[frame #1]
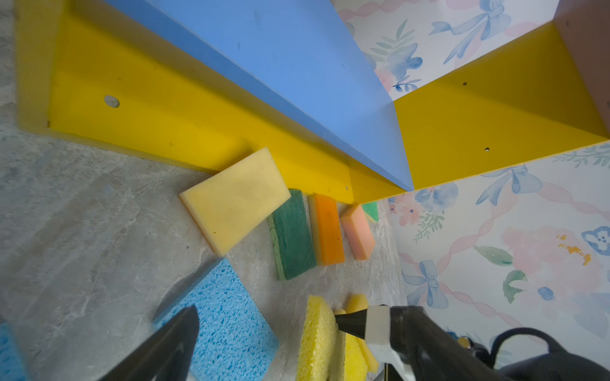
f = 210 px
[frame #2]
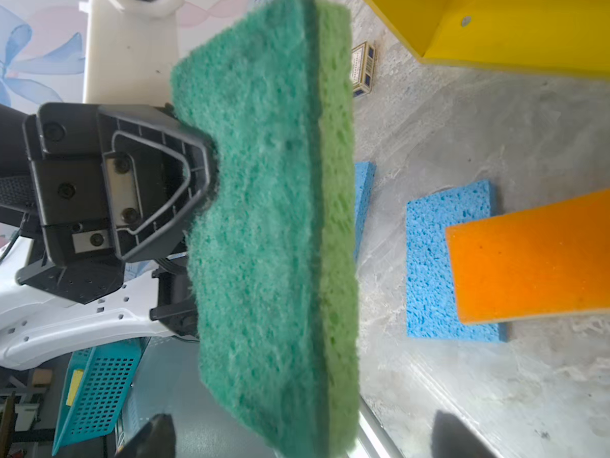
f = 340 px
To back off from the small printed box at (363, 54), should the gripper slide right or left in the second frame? Left
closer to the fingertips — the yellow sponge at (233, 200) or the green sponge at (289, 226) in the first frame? The yellow sponge
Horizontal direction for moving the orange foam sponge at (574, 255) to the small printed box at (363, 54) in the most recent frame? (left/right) Left
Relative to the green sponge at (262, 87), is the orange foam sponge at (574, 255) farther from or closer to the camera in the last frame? Farther
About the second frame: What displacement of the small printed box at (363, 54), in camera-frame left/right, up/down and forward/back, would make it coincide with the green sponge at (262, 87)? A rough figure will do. 0.09 m to the left, 0.18 m down, 0.34 m back
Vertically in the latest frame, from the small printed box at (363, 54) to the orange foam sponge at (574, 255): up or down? Down
